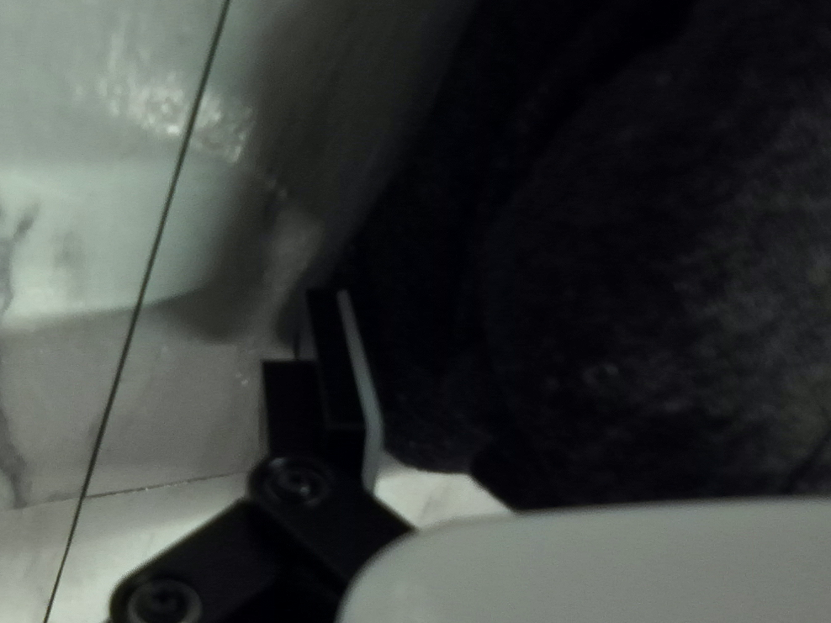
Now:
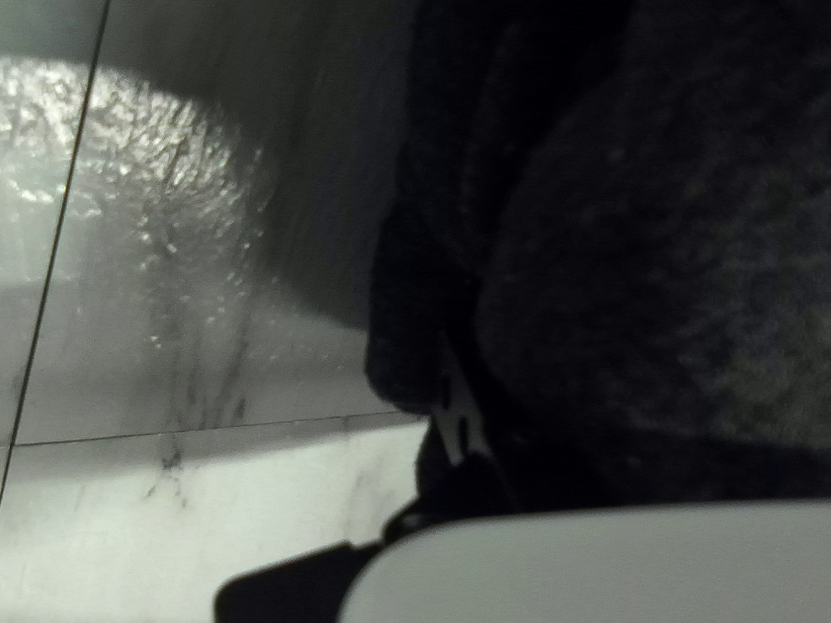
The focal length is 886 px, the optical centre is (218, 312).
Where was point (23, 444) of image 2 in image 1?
[94, 495]
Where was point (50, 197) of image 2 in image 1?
[145, 229]
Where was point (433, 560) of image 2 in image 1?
on the gripper
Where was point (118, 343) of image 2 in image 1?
[202, 382]
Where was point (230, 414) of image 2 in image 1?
hidden
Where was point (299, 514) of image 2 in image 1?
hidden
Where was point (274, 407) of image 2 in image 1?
hidden
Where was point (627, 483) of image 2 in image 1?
on the gripper
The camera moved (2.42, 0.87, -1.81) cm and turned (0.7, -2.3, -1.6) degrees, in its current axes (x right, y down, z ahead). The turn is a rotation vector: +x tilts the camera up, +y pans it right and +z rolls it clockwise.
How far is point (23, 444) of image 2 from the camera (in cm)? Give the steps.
Same point in image 1: (94, 495)
Lens distortion: small
Without the rotation = (94, 495) rotated by (-0.7, 2.3, 1.6) degrees = (125, 502)
Shift in x = 125 - 23 = 102 px
Pixels from centre = 125 - 218 = -93 px
Depth = (focal length * move right - pixels from centre * move ahead) / shift = (886 * 2.42 - (-93) * (-1.81)) / 102 = (2144.12 - 168.33) / 102 = 1975.79 / 102 = 19.4 cm
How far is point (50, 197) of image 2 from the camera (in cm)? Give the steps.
Same point in image 1: (145, 229)
Lens distortion: small
Without the rotation = (145, 229) rotated by (-0.7, 2.3, 1.6) degrees = (183, 239)
Shift in x = 183 - 50 = 133 px
Pixels from centre = 183 - 218 = -35 px
Depth = (focal length * move right - pixels from centre * move ahead) / shift = (886 * 2.42 - (-35) * (-1.81)) / 133 = (2144.12 - 63.35) / 133 = 2080.77 / 133 = 15.6 cm
